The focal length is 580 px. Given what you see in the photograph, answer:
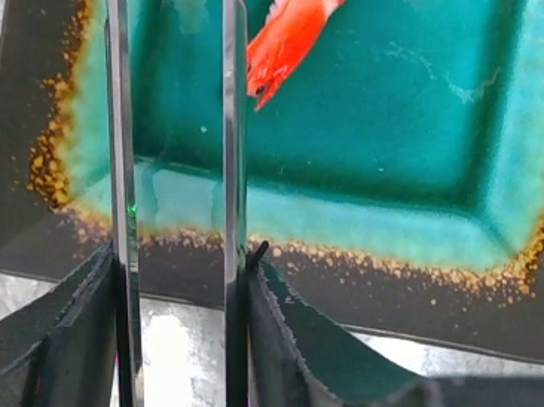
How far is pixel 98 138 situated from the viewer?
190 millimetres

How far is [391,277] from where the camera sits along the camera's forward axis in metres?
0.20

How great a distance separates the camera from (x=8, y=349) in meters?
0.08

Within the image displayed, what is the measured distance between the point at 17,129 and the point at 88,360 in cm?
10.7

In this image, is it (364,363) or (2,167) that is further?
(2,167)

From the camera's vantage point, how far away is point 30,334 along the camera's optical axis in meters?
0.09

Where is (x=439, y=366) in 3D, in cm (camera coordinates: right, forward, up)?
(6.0, 21.9, -5.9)

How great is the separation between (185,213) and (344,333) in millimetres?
107

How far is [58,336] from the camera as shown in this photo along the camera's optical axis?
8.6 cm

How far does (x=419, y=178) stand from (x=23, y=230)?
13.3cm

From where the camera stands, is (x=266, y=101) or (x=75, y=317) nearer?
(x=75, y=317)

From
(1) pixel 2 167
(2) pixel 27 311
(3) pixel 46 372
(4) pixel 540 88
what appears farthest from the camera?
(4) pixel 540 88

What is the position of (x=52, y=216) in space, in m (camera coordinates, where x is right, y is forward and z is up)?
(-0.072, 0.186, -0.004)

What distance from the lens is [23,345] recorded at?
82 mm

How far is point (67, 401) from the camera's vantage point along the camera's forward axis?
86 mm

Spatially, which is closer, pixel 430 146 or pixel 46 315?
pixel 46 315

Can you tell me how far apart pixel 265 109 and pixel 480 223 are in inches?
3.21

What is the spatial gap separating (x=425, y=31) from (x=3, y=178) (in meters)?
0.15

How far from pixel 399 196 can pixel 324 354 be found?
124 mm

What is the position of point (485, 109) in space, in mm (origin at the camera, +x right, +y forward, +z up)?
(70, 201, 32)

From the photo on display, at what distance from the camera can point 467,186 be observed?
0.20 m

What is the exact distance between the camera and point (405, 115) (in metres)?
0.20

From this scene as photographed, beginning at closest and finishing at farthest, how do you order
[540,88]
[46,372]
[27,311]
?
[46,372], [27,311], [540,88]
